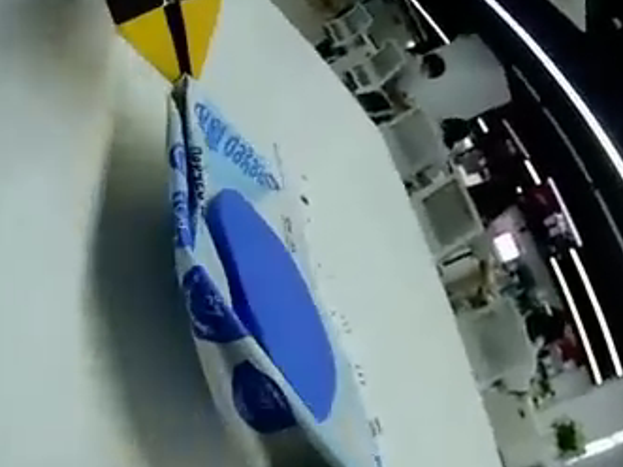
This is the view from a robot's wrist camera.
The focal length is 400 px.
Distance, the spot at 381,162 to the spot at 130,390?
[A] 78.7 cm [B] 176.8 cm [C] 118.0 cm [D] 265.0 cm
[A]

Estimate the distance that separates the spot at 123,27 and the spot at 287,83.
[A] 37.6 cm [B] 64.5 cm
[A]

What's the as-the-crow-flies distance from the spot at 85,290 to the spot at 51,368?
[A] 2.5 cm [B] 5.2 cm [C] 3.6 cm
[C]

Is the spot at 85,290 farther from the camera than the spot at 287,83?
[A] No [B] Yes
[A]

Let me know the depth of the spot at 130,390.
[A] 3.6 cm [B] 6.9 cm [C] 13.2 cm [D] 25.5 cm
[C]

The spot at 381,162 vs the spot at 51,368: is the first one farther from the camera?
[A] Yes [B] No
[A]

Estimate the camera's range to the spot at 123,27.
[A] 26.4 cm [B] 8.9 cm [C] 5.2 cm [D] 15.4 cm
[D]

